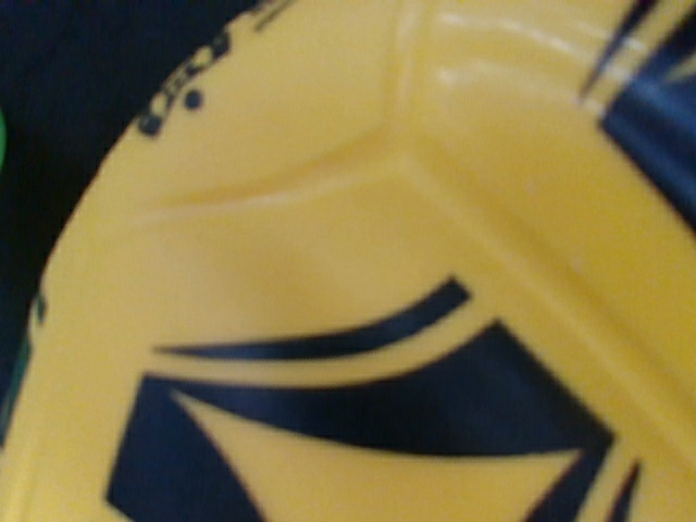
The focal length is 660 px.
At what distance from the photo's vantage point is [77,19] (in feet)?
0.650

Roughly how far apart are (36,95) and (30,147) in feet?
0.051

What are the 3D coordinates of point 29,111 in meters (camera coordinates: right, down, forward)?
(-0.095, -0.045, 0.198)

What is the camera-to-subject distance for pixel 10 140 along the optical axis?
19.8 cm

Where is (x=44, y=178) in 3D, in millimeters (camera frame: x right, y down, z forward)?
(-91, -25, 199)

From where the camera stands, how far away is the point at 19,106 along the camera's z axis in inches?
7.79

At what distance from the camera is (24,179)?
19.9cm

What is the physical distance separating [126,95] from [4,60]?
37 mm

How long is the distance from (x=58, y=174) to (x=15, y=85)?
1.14 inches

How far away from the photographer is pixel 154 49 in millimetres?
199

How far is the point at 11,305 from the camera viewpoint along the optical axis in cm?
19.9

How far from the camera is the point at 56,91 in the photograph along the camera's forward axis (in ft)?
0.651

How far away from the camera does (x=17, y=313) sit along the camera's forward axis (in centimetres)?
19.9

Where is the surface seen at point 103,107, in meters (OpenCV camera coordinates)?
(-0.073, -0.046, 0.199)

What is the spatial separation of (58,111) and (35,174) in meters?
0.020

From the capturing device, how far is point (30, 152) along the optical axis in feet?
0.651

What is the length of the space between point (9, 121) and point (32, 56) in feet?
0.067
